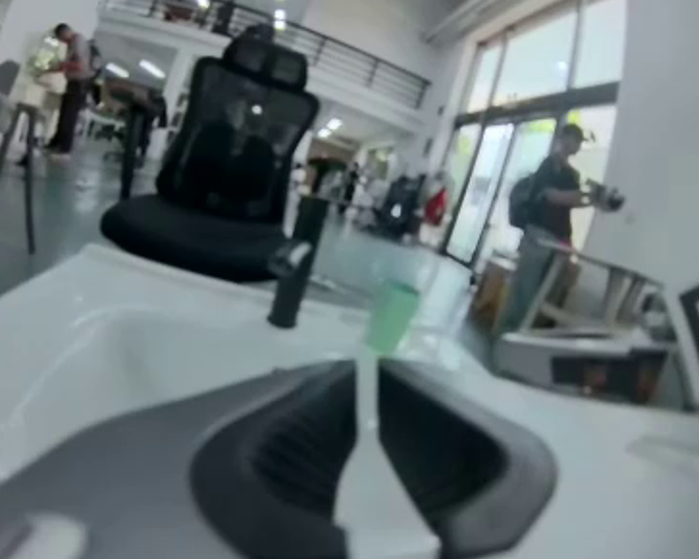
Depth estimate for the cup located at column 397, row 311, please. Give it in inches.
I'd say 15.1 inches.
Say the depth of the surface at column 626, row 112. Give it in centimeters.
I'd say 169.6 centimeters.
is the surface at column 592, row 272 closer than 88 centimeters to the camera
no
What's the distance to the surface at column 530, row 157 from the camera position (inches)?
About 125.9 inches from the camera.
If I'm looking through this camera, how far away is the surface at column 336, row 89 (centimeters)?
Roughly 482.5 centimeters.
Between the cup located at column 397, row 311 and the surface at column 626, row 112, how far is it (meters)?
Best guess: 3.139 meters.
